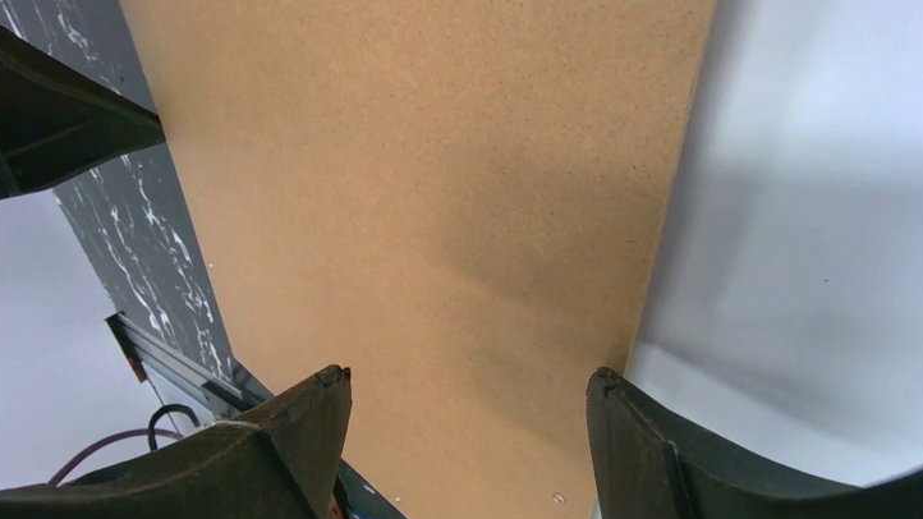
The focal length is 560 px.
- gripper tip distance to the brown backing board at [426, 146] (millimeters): 77
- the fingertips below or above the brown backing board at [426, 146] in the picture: below
